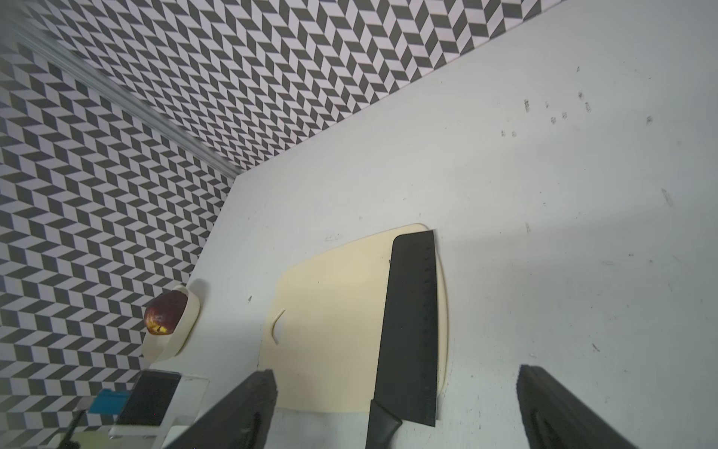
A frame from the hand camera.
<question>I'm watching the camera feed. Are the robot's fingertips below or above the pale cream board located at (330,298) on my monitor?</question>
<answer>Below</answer>
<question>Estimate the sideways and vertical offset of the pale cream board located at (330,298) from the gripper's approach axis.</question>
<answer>Left 0.053 meters; down 0.135 meters</answer>
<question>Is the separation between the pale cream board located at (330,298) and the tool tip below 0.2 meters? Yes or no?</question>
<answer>No</answer>
